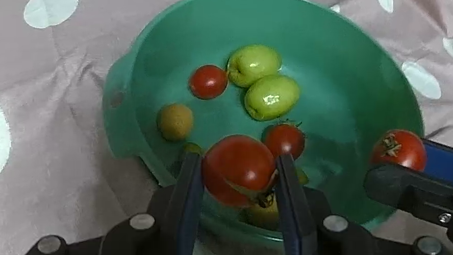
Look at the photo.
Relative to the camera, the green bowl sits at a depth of 27 centimetres.
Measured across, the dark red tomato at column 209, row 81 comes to 3 centimetres.
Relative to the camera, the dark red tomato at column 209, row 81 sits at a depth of 26 centimetres.
